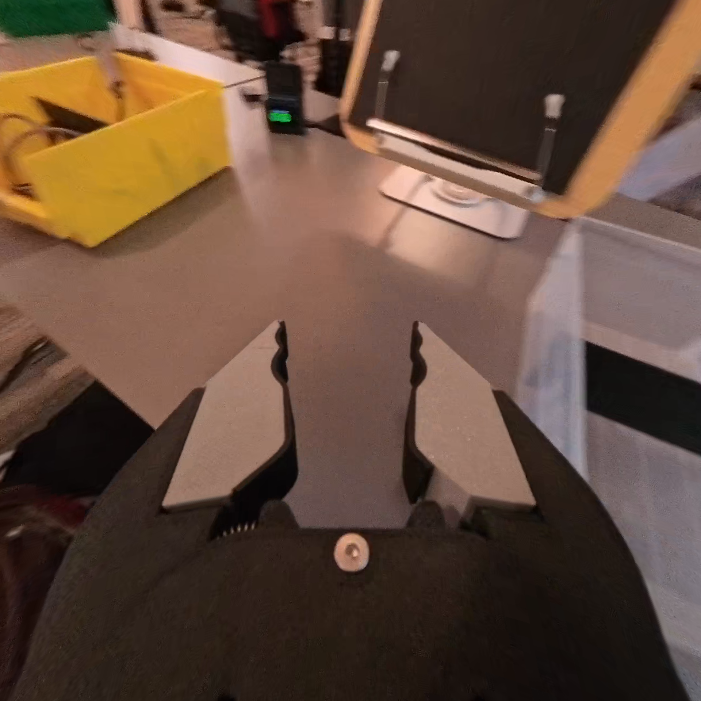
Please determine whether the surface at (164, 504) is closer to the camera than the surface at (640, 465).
yep

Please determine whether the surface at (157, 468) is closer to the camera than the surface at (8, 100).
yep

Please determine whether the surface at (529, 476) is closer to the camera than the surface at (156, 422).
yep

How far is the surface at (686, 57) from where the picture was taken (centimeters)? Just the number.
27.1

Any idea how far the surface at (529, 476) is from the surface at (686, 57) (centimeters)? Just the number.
45.0

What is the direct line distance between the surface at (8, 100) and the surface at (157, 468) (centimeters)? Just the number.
61.1

